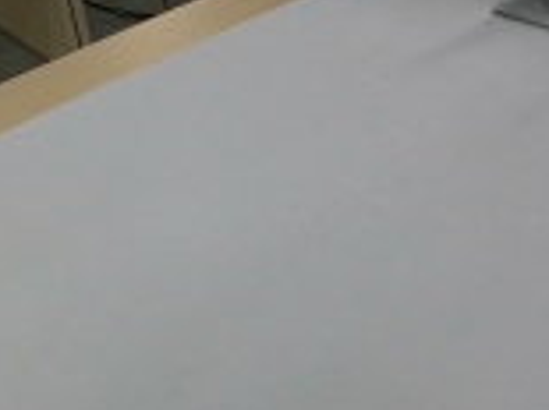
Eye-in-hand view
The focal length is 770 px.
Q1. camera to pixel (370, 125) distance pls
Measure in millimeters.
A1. I'd estimate 396mm.

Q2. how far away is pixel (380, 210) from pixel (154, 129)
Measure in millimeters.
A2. That's roughly 136mm.

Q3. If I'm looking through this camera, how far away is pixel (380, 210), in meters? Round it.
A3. Approximately 0.34m.

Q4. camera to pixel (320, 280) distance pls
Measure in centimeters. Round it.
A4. Roughly 31cm.

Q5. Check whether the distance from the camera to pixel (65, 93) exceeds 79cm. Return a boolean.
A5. false

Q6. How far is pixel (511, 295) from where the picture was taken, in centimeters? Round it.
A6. The depth is 30cm.

